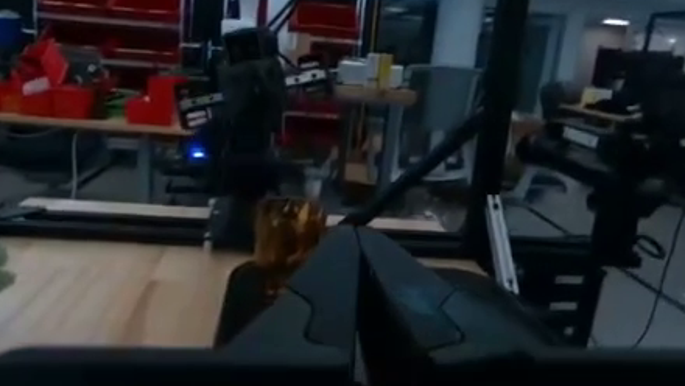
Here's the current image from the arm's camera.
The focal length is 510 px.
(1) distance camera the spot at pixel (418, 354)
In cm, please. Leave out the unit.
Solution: 6
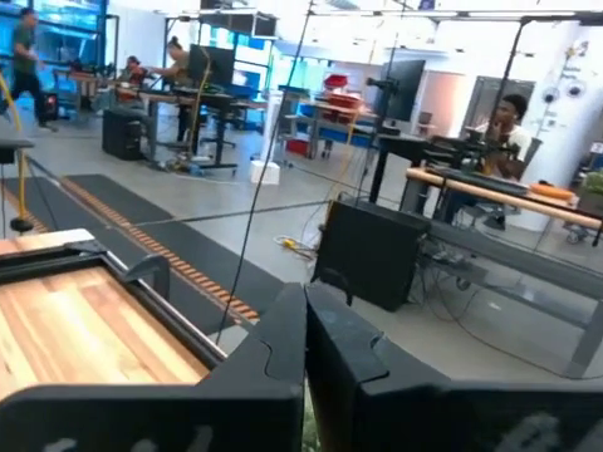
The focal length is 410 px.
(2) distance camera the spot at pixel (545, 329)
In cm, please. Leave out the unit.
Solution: 277
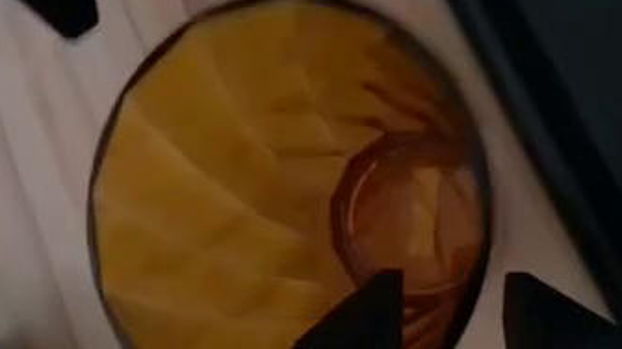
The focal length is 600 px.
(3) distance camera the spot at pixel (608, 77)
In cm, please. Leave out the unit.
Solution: 19
